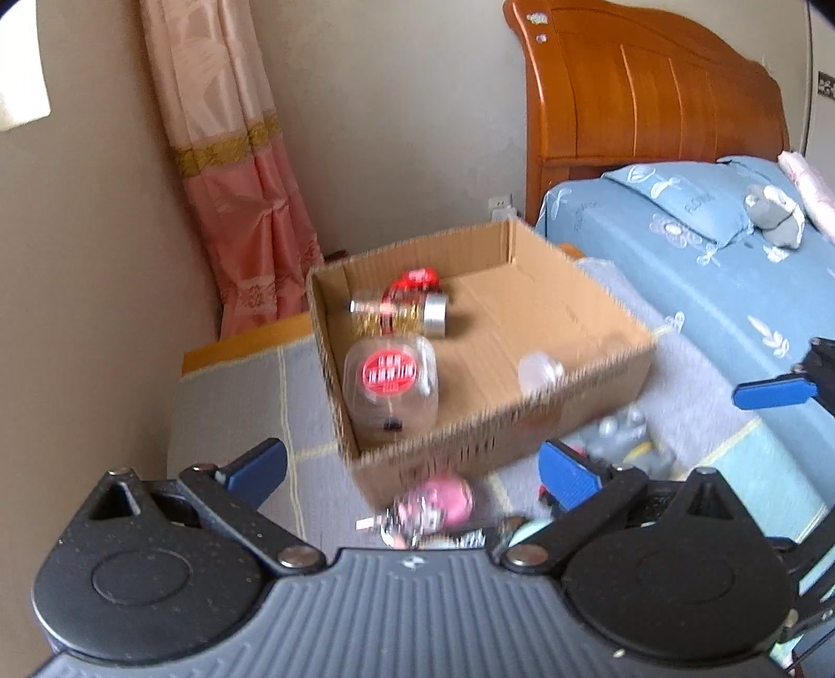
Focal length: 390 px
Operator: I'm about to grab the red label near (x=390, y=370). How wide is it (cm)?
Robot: ~4.3 cm.
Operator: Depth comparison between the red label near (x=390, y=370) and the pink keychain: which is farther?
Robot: The red label.
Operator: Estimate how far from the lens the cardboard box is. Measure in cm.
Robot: ~42.8 cm.
